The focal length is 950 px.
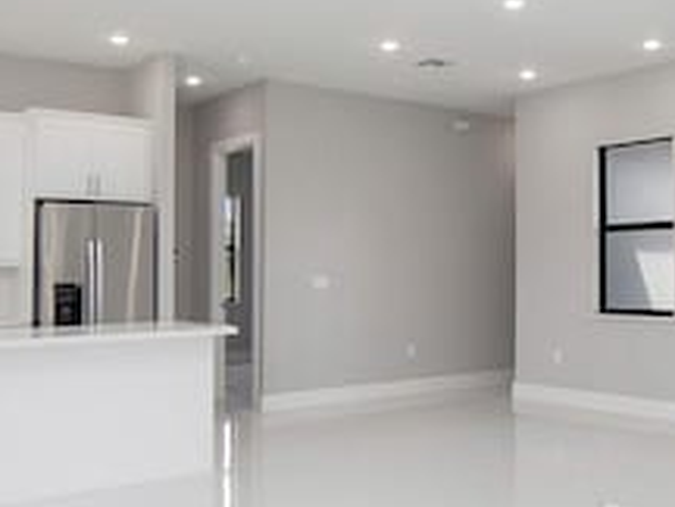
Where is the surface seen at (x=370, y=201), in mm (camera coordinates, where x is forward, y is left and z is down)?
(8962, -316, -464)

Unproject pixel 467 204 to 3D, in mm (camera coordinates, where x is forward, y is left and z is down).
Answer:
(9767, -1338, -477)

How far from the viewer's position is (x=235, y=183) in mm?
11398

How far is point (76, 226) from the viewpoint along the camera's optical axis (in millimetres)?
6857

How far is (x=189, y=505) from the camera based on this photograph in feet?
15.4

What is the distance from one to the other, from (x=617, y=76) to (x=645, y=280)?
172cm

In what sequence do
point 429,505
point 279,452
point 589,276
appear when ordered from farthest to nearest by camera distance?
point 589,276
point 279,452
point 429,505

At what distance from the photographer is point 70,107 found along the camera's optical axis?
773 centimetres

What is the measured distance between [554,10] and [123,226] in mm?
3369

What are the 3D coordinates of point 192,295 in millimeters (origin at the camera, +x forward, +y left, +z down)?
(9265, 1400, 428)

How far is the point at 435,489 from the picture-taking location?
5070 millimetres

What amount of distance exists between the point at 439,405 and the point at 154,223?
3.00 metres

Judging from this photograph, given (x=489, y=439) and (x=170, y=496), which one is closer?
(x=170, y=496)

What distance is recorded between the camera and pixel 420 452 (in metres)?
6.16

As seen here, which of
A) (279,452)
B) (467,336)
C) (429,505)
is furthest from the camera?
(467,336)

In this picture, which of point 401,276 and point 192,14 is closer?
point 192,14

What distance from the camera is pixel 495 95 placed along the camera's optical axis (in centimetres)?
904

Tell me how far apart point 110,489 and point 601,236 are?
4.91 metres

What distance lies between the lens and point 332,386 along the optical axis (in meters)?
8.60

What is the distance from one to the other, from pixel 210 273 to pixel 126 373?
3.92 metres

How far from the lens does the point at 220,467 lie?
224 inches

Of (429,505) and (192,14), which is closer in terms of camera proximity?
(429,505)

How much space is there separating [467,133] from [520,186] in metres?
1.17
